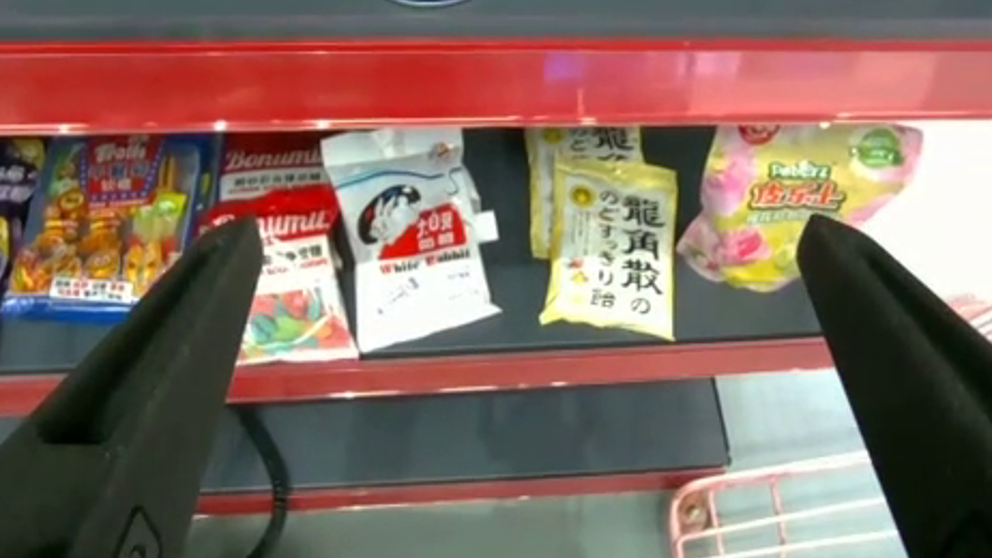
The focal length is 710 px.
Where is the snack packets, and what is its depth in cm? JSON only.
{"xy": [409, 265], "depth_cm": 69.2}
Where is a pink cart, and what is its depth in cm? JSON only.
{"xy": [784, 541], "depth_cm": 104.6}
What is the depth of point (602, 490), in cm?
107.8
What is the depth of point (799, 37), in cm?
33.1
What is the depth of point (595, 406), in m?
1.068
